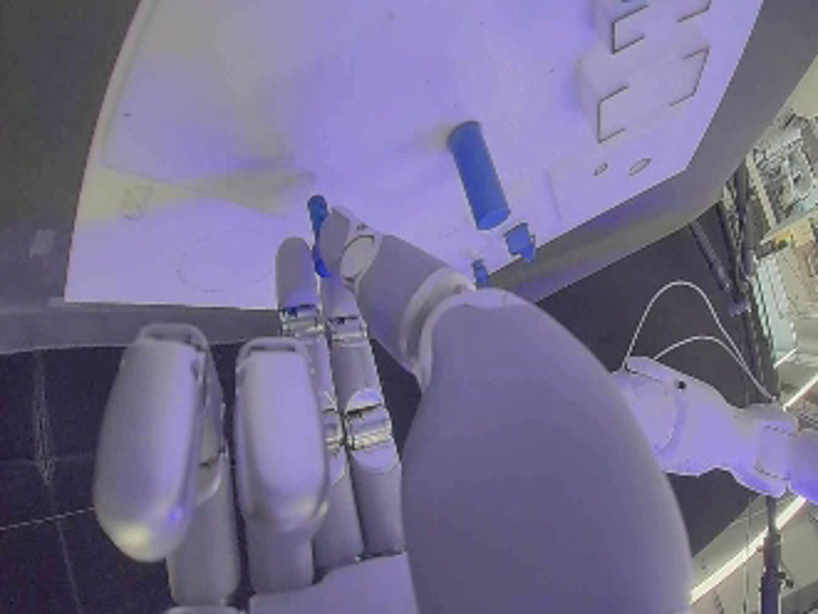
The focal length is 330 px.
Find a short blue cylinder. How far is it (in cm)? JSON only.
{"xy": [489, 206], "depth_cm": 13.3}
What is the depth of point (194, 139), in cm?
10.2
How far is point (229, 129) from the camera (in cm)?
10.6
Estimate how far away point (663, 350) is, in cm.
63.0
